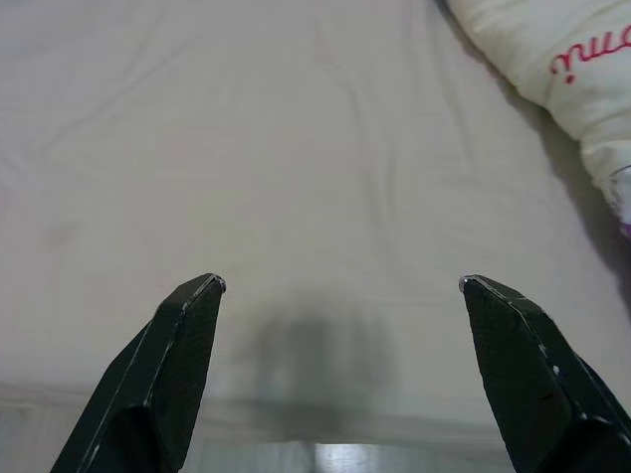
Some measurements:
Prompt: how far the surface at [104, 408] from the surface at [568, 376]
Measure in centimeters.
Response: 7.9 centimetres.

Prompt: Say which is more distant from the camera: the surface at [568, 376] or the surface at [85, 93].
Response: The surface at [85, 93].

Prompt: Would you say the surface at [104, 408] sits under 9 centimetres away from the camera? Reply YES or NO.
Response: YES.

